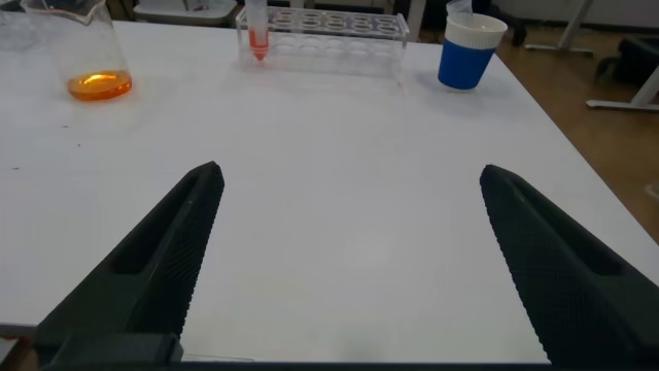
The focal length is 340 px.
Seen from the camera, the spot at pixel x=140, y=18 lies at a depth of 199.1 centimetres.
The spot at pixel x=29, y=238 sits 27.0 centimetres from the camera.
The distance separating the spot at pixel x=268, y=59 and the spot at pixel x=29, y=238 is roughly 38.2 centimetres.
